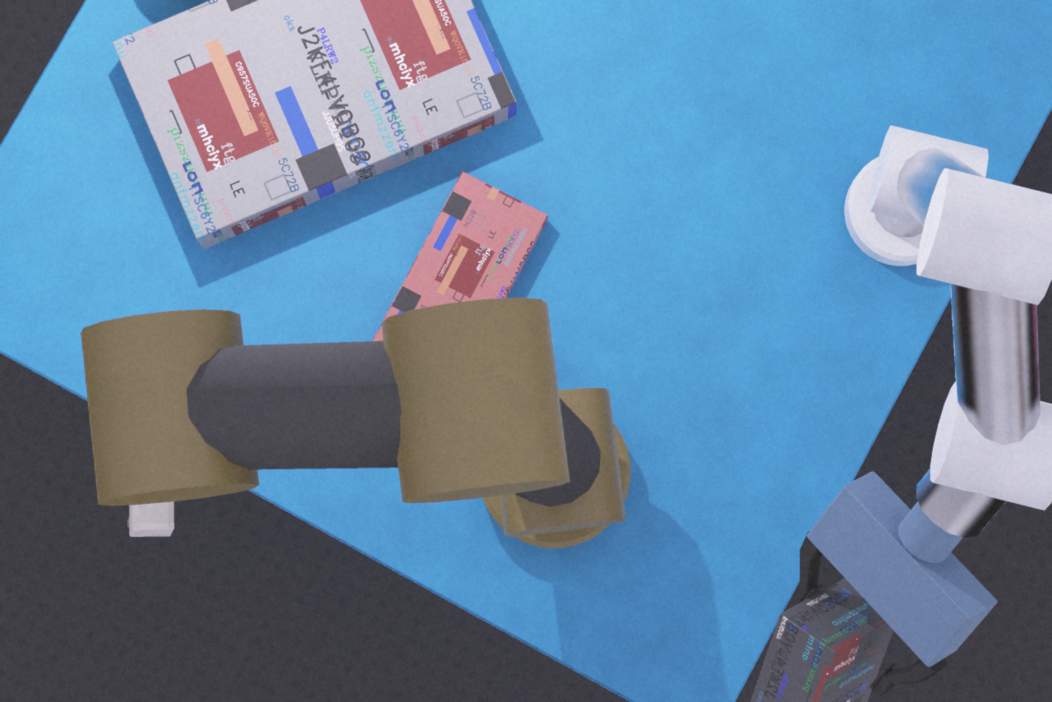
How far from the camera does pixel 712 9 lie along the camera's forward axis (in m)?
2.309

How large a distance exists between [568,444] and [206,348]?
305mm

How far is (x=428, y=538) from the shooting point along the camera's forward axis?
224.8 centimetres

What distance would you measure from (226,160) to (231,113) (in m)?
0.043

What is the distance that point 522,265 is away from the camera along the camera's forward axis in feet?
7.421

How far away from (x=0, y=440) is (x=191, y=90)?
847 millimetres

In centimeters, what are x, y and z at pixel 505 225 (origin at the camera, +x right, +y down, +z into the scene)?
(-1.9, -11.2, 225.7)

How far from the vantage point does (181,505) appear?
9.645 ft

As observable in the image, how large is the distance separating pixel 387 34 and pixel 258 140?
148 millimetres

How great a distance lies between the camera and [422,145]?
2243 mm

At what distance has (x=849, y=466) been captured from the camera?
7.416ft

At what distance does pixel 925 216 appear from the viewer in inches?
73.80

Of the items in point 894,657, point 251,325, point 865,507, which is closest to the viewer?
point 865,507

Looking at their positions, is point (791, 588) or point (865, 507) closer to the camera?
point (865, 507)

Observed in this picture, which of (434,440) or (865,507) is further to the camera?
(865,507)

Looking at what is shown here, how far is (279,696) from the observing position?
9.563ft

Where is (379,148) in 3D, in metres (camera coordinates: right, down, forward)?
(-0.129, -0.178, 2.230)
